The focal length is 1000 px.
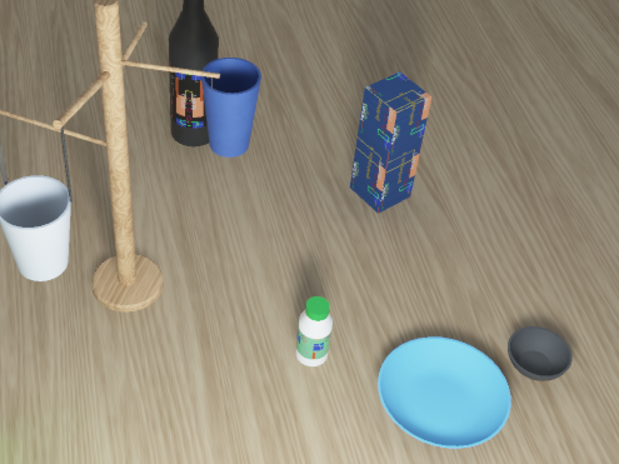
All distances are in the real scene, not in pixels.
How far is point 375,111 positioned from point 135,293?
0.424 meters

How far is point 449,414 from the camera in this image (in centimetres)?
129.7

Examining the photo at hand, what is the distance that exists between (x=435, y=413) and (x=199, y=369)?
30.9 cm

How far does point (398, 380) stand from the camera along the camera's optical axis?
1.317 meters

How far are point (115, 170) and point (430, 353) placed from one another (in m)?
0.479

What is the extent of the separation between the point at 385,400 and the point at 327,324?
12.0 centimetres

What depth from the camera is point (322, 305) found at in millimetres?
1276

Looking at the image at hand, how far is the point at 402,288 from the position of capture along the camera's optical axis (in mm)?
1440

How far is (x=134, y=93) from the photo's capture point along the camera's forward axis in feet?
5.548

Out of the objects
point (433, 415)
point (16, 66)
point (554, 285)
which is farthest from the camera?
point (16, 66)

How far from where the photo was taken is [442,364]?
134.3 centimetres

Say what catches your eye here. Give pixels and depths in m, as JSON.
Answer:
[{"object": "bottle", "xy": [314, 332], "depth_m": 1.282}, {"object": "bowl", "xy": [444, 392], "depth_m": 1.320}]

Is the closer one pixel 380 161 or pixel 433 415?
pixel 433 415

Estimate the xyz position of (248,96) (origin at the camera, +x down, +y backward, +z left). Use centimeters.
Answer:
(-15.1, -111.8, 6.8)

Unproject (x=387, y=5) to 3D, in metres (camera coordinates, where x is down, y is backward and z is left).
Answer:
(-0.433, -1.925, -0.148)

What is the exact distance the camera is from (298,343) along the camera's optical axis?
1319 millimetres

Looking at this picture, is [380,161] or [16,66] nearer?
[380,161]

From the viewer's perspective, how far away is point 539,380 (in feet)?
4.365
